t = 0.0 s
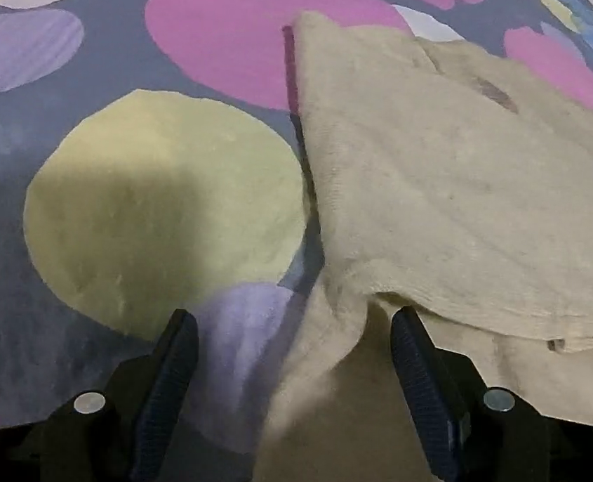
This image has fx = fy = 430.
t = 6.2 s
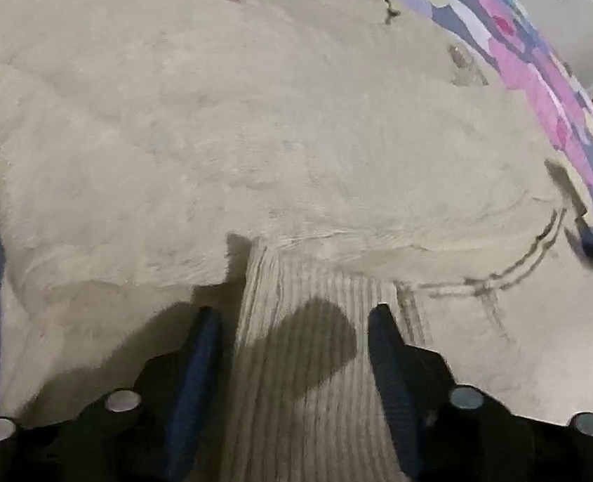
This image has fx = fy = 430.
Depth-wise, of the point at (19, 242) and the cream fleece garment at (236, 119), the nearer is the point at (19, 242).
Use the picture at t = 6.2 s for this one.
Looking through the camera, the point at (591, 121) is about 27.8 inches away.
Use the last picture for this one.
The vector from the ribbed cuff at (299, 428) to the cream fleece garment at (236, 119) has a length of 4.3 inches.
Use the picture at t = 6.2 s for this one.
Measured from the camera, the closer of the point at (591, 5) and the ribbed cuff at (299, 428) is the ribbed cuff at (299, 428).
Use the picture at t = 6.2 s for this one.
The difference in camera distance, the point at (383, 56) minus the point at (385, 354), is 6.2 inches.
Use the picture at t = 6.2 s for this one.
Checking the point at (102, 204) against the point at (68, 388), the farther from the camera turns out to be the point at (102, 204).
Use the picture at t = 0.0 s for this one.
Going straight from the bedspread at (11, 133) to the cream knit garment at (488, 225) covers 7.3 inches.
